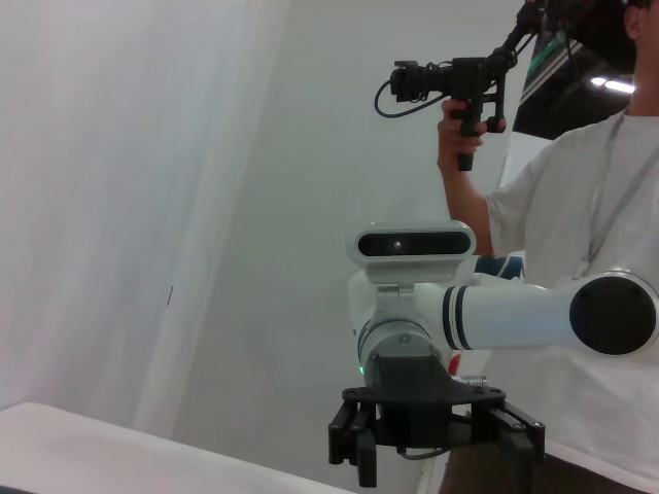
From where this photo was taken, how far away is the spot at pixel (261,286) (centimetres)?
about 170.7 centimetres
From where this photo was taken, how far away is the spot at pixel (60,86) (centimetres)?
about 71.8 centimetres
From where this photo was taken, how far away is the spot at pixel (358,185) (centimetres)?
about 171.7 centimetres
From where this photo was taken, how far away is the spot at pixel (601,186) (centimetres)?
about 103.9 centimetres
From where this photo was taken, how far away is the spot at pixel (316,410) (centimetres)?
about 169.5 centimetres
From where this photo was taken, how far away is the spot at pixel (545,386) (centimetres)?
about 103.6 centimetres
